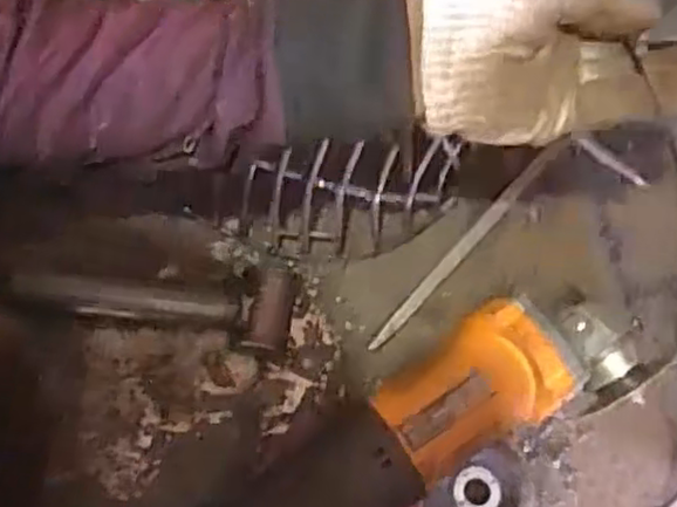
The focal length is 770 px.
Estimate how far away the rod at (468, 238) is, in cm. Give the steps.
Opposite edges: (556, 150), (368, 350)
Physical size parallel to the image plane ~ 19.0 cm
Size in pixels = sqrt((556 - 368)**2 + (350 - 150)**2) = 274 px
Depth = focal length * physical size / size in pixels = 770 * 19.0 / 274 = 53.4 cm
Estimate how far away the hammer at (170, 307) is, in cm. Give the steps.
Opposite edges: (10, 303), (296, 303)
Physical size parallel to the image plane ~ 18.4 cm
Size in pixels = 296 - 10 = 286 px
Depth = focal length * physical size / size in pixels = 770 * 18.4 / 286 = 49.5 cm
